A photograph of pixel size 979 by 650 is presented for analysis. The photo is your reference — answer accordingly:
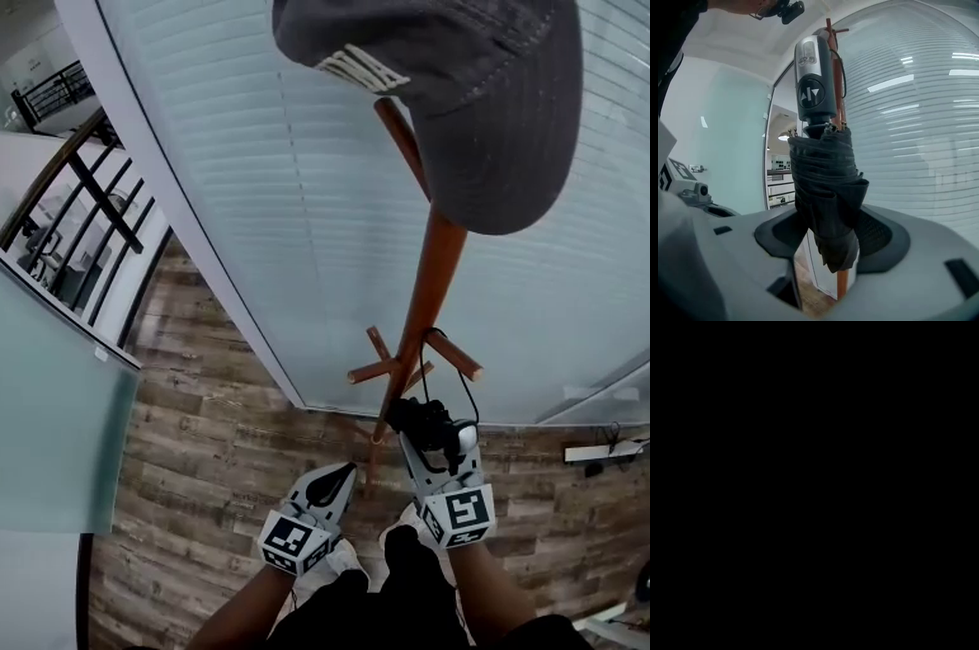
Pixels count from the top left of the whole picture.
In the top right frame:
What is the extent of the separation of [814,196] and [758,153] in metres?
1.318

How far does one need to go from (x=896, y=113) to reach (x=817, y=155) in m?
0.299

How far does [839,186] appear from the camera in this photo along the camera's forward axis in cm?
7.1

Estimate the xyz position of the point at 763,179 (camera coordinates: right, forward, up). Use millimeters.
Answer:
(-718, 1162, -248)

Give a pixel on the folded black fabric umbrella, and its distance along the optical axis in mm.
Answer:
(825, 187), 72 mm

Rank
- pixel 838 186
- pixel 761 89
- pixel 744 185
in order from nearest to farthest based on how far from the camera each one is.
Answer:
pixel 838 186, pixel 744 185, pixel 761 89

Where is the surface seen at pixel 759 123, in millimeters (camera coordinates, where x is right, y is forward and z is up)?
(-797, 1146, 483)

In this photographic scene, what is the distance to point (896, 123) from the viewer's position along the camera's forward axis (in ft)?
0.690

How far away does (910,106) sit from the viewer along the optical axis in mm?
172

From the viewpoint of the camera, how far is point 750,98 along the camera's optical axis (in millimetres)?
1016

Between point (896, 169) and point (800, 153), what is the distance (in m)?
0.282

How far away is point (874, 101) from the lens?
25.3cm

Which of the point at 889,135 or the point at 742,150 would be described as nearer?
the point at 889,135

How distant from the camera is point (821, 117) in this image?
0.086 m

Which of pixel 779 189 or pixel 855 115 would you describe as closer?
pixel 855 115

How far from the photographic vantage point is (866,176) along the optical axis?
280 millimetres

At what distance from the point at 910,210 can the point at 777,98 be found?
2015 mm

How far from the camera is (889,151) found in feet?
0.768
